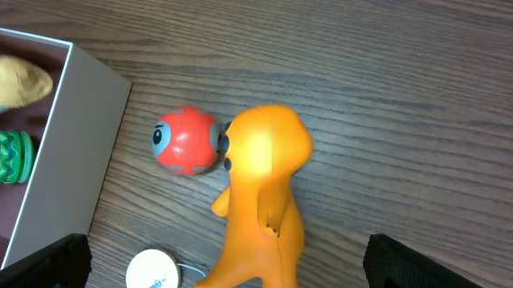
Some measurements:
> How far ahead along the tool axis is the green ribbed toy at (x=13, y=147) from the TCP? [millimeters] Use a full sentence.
For the fingertips to be even with the green ribbed toy at (x=13, y=147), the arm must advance 172mm.
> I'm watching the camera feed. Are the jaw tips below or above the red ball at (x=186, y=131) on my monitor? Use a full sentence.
In the photo, the jaw tips are below the red ball at (x=186, y=131).
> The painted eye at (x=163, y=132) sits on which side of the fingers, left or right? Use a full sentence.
The painted eye at (x=163, y=132) is positioned to the gripper's left.
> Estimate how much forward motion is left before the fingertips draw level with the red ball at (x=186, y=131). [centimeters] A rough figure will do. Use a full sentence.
Looking down the gripper's axis, the fingertips are behind the red ball at (x=186, y=131) by 14cm.
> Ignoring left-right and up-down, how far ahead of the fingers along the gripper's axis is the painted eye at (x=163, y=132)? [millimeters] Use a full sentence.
Projected onto the approach axis, the distance from the fingertips to the painted eye at (x=163, y=132) comes to 139mm.
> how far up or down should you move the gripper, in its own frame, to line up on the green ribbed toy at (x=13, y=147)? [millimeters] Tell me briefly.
It's 44mm down in the gripper's frame.
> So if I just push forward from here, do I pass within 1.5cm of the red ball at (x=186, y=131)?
No
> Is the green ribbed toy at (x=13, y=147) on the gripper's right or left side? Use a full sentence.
To grasp the green ribbed toy at (x=13, y=147), the jaws have to slide left.
